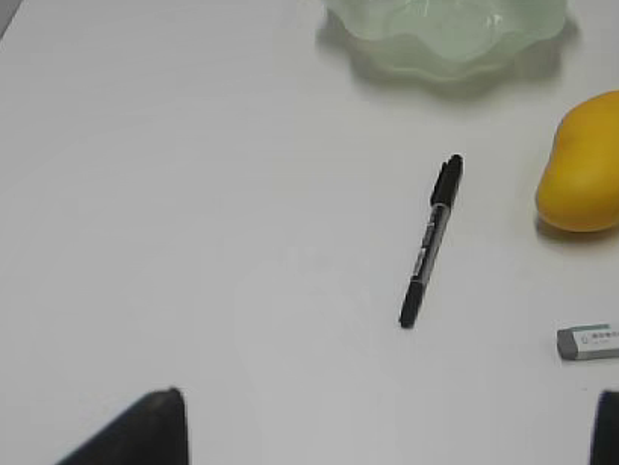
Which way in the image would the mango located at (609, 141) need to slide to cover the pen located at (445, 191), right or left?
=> left
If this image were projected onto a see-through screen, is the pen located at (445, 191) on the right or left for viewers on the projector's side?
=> right
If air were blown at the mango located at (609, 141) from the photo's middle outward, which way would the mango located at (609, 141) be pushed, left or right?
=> right
